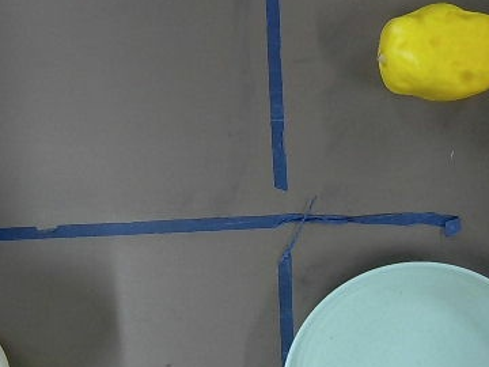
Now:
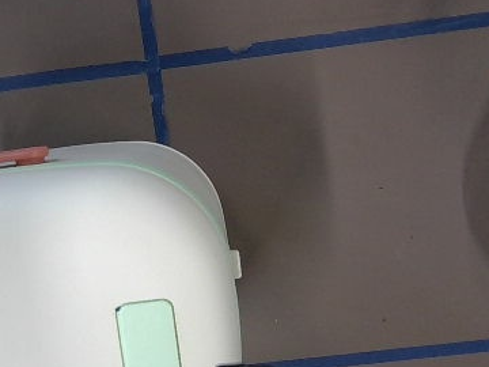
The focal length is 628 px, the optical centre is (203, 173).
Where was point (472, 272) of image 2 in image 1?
out of view
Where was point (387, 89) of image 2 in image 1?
[177, 276]
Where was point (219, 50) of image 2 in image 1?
[28, 229]
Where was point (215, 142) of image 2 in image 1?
[20, 310]
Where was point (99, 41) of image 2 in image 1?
out of view
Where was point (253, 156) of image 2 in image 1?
[54, 327]
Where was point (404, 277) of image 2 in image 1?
out of view
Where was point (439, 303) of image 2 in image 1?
out of view
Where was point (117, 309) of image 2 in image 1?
out of view
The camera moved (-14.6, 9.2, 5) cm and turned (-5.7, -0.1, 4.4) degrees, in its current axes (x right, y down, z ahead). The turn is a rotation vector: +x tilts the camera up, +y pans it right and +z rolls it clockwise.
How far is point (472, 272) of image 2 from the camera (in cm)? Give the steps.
In image 1: out of view, so can't triangulate
Depth by eye ≈ 46.4 cm
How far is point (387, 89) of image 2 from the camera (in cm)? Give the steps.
In image 1: (177, 276)
Lens distortion: small
Without the rotation = (177, 276) rotated by (5.7, 0.1, -4.4) degrees = (184, 214)
Shift in x = 184 - 387 = -203 px
Pixels from centre = 184 - 203 = -19 px
Depth = (focal length · move right - pixels from centre · move ahead) / shift = (628 · (-14.6) - (-19) · 5) / (-203) = (-9168.8 - (-95)) / (-203) = -9073.8 / (-203) = 44.7 cm
